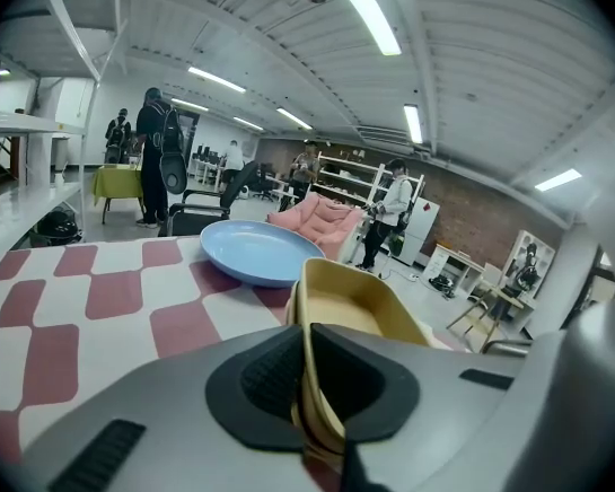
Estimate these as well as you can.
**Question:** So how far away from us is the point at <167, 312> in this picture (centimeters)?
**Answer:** 15.4 centimetres

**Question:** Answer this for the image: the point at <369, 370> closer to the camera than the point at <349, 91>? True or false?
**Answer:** True

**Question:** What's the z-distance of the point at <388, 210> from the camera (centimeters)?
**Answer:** 222.2 centimetres

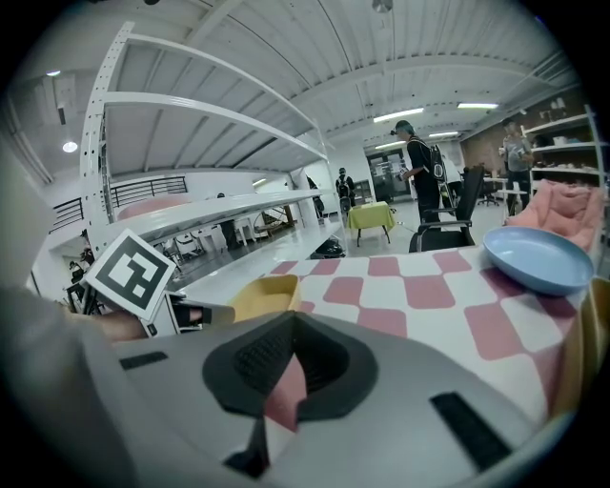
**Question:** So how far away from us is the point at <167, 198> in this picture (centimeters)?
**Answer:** 34.8 centimetres

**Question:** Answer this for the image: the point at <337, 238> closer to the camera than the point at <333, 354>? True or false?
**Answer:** False

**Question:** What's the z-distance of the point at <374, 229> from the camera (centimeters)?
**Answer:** 301.9 centimetres

